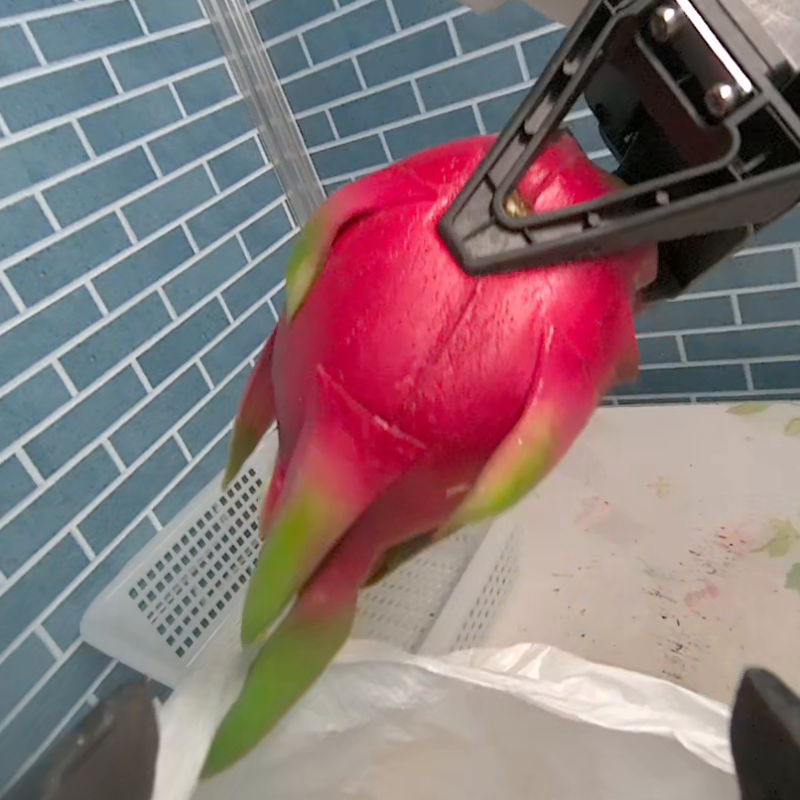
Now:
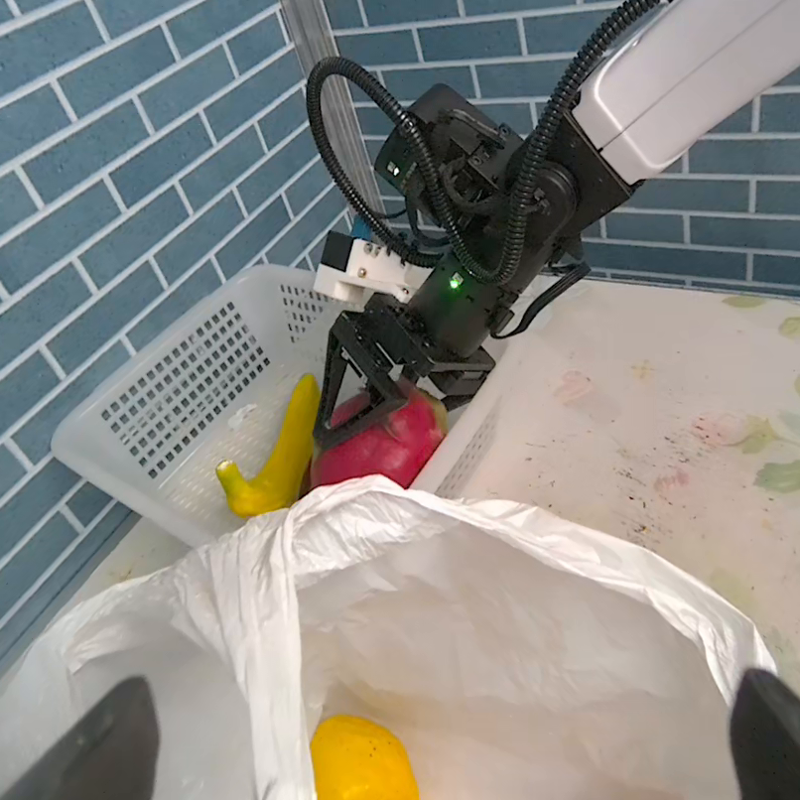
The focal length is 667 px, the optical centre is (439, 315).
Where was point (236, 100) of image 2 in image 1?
[250, 281]
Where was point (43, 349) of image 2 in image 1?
[74, 531]
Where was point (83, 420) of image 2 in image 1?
[112, 600]
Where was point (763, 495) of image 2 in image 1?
[797, 597]
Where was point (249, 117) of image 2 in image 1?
[262, 295]
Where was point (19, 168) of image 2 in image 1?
[56, 361]
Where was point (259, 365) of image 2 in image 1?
hidden
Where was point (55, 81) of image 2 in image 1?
[88, 281]
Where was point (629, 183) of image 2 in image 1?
moved
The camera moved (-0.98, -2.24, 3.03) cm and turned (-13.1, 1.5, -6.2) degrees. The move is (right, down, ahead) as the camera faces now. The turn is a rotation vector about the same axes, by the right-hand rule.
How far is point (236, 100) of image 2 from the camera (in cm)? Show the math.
In image 1: (250, 281)
Lens distortion: small, but non-square pixels can throw off triangulation
Depth by eye ≈ 71.7 cm
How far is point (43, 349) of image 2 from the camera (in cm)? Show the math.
In image 1: (74, 531)
Lens distortion: small, but non-square pixels can throw off triangulation
Depth by eye ≈ 56.5 cm
